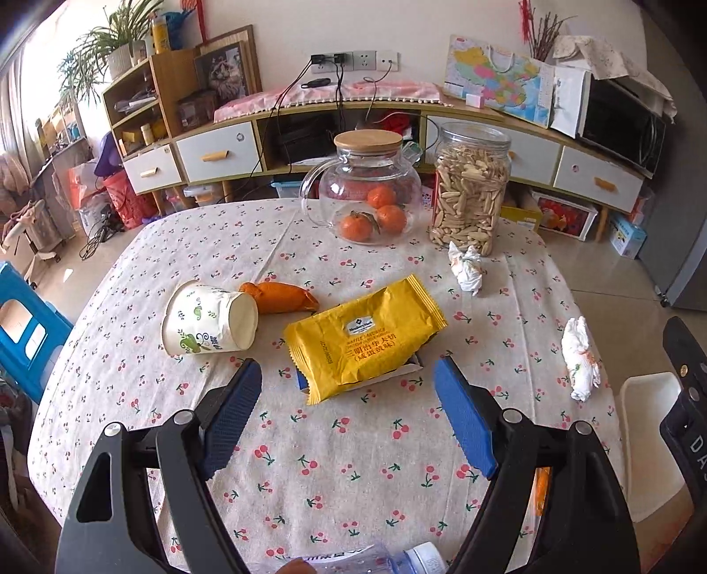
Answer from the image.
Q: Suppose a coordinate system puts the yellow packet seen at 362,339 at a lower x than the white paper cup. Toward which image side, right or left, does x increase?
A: Left.
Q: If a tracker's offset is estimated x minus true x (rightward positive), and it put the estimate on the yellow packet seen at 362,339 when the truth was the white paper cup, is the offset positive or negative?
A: Positive.
